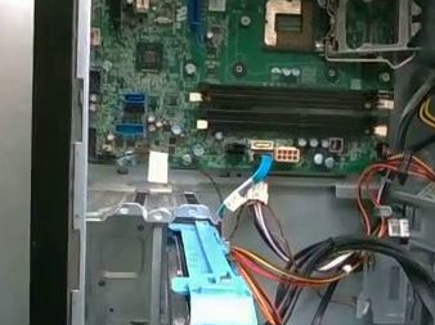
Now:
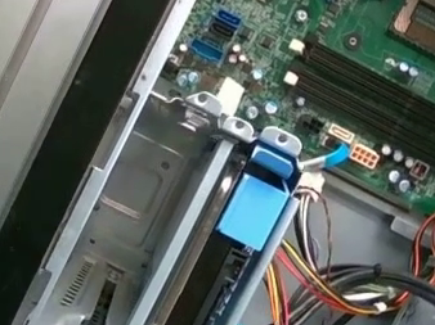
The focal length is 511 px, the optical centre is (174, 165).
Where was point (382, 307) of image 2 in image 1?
[349, 268]
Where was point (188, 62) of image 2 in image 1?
[120, 144]
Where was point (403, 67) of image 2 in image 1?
[286, 71]
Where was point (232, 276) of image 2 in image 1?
hidden
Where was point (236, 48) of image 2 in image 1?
[150, 118]
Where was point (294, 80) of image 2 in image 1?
[204, 124]
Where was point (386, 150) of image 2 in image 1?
[302, 142]
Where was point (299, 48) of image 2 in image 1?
[197, 98]
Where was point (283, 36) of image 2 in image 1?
[184, 90]
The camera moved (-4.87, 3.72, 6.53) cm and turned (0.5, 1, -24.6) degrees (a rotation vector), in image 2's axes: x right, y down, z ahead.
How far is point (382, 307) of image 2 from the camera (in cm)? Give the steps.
Match in image 1: (349, 268)
Lens distortion: small
Without the rotation = (349, 268) rotated by (-0.5, -1, 24.6) degrees = (280, 334)
Parallax in x = 280 − 382 = -102 px
Pixels from centre = 280 − 174 = 106 px
Depth = (focal length × move right − pixels from centre × move ahead) ÷ parallax = (511 × (-4.87) − 106 × 6.53) ÷ (-102) = (-2488.57 − 692.18) ÷ (-102) = -3180.75 ÷ (-102) = 31.2 cm
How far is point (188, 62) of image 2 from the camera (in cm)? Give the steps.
Match in image 1: (120, 144)
Lens distortion: small
Without the rotation = (120, 144) rotated by (-0.5, -1, 24.6) degrees = (124, 126)
Parallax in x = 124 − 188 = -64 px
Pixels from centre = 124 − 174 = -50 px
Depth = (focal length × move right − pixels from centre × move ahead) ÷ parallax = (511 × (-4.87) − (-50) × 6.53) ÷ (-64) = (-2488.57 − (-326.5)) ÷ (-64) = -2162.07 ÷ (-64) = 33.8 cm
